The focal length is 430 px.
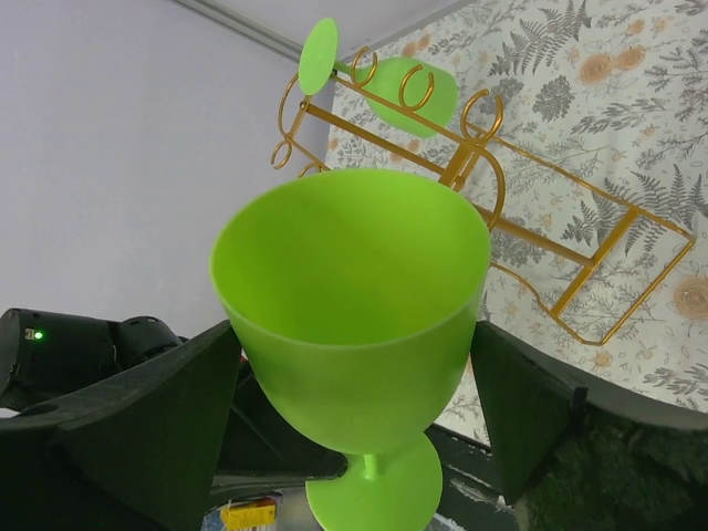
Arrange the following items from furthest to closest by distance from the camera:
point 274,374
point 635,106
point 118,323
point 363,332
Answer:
1. point 635,106
2. point 118,323
3. point 363,332
4. point 274,374

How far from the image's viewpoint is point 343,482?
231mm

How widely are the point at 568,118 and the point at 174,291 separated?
2.490ft

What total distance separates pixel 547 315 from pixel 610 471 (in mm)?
546

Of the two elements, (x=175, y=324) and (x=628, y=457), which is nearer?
(x=628, y=457)

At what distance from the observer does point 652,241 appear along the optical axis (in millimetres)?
485

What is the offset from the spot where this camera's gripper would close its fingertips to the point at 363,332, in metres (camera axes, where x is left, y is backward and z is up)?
(-0.003, -0.047, -0.009)

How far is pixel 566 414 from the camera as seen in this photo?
0.08m

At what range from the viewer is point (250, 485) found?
24.8cm

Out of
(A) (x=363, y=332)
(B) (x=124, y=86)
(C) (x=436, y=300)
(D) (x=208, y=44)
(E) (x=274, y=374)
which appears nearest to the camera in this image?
(E) (x=274, y=374)

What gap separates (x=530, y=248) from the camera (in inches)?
23.55

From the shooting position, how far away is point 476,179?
68.2 cm

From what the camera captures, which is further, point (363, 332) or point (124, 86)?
point (124, 86)

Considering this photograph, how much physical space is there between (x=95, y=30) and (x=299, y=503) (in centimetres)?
97.4

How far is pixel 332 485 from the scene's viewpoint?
0.758 feet

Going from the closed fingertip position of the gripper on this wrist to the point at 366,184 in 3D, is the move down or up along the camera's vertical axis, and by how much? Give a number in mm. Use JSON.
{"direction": "up", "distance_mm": 50}

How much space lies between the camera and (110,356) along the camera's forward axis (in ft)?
0.94

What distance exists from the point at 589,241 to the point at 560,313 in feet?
0.35

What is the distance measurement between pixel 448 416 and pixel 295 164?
0.67 metres

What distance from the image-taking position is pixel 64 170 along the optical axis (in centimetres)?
74.3

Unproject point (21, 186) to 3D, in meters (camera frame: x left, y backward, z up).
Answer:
(0.556, -0.707, 0.139)

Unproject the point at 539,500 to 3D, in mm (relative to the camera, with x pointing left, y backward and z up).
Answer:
(-39, -92, -49)

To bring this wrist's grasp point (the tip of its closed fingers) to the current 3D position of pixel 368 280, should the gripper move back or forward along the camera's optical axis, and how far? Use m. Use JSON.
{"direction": "forward", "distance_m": 0.034}

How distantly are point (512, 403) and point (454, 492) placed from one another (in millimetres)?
619

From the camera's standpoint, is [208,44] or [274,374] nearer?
[274,374]

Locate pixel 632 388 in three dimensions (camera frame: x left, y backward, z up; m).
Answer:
(-0.310, -0.484, -0.134)

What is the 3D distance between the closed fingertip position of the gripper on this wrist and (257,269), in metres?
0.04
